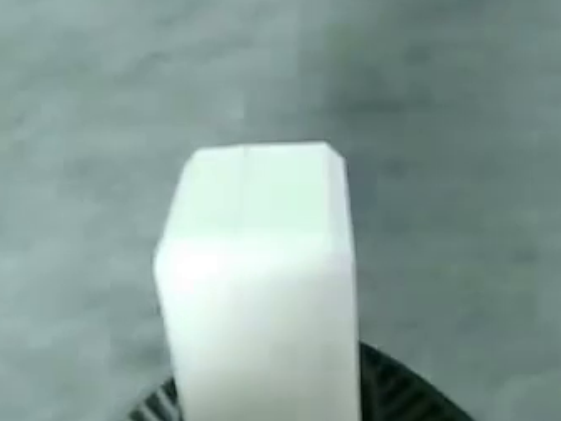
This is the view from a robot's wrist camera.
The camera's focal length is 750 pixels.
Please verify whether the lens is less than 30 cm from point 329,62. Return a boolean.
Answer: True
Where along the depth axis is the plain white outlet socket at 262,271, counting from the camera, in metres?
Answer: Approximately 0.089 m.
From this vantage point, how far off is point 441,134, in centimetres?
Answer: Approximately 19.6 cm.
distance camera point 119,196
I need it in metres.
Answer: Approximately 0.188 m.
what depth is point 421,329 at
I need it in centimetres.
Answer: Approximately 19.6 cm.
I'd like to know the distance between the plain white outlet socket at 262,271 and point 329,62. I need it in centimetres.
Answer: Approximately 11.5 cm.
